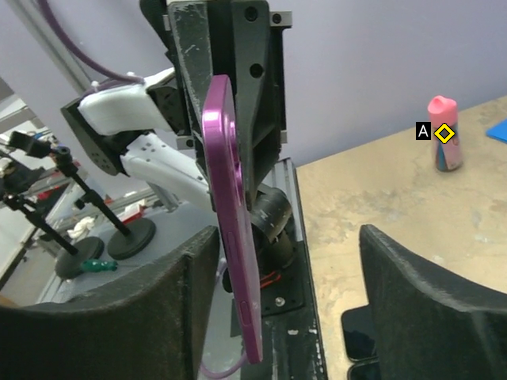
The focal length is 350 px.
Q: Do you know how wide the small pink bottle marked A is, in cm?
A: 4.0
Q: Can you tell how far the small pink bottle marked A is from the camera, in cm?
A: 54.7
